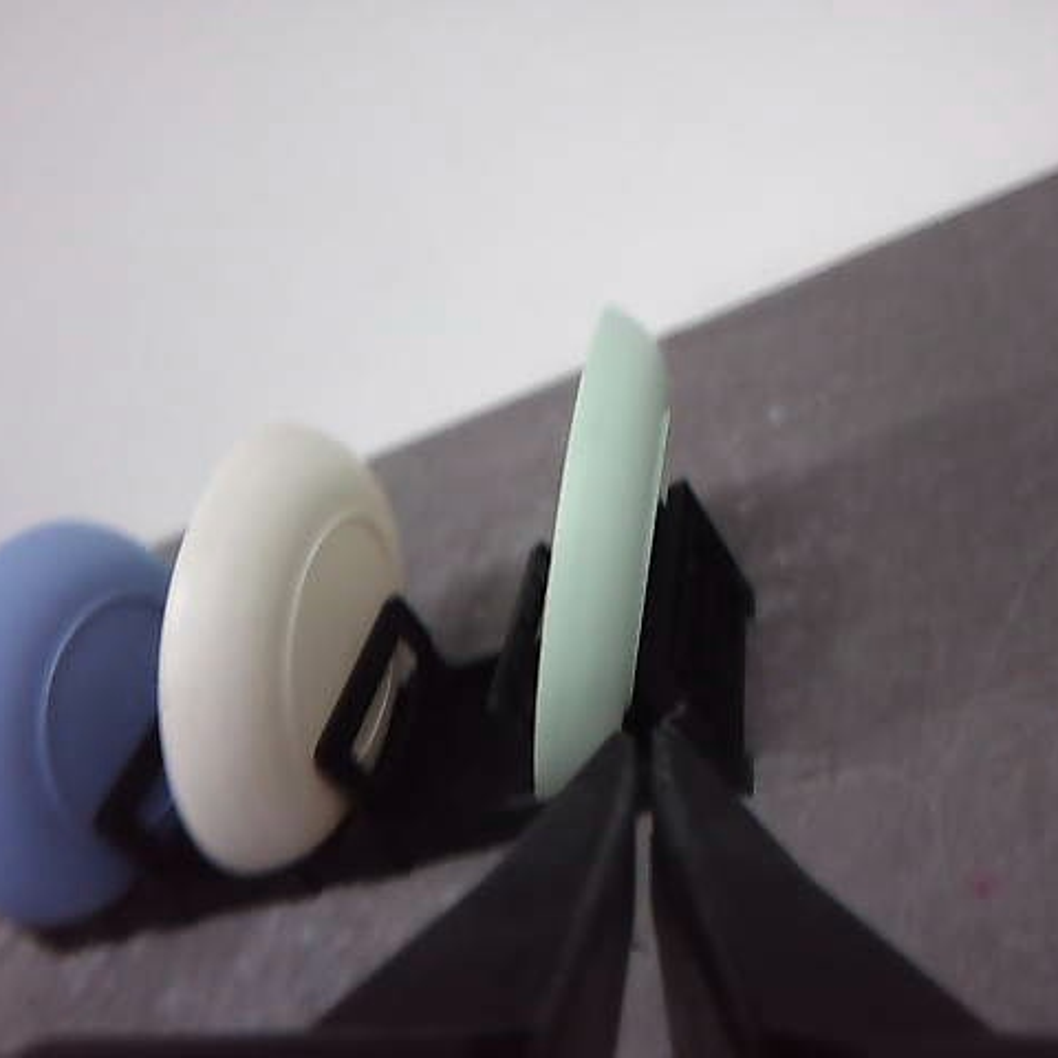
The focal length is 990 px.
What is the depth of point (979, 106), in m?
0.66
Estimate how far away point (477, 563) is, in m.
0.64
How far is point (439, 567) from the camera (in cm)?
66.3
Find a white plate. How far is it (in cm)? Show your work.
Pixel: (285, 574)
Edges: (215, 860), (323, 437)
Apparent span = √((323 − 215)² + (860 − 437)²) = 437 px
True span ≈ 18.1 cm
Distance = focal length × true span ÷ apparent span = 990 × 18.1 ÷ 437 = 41.0 cm
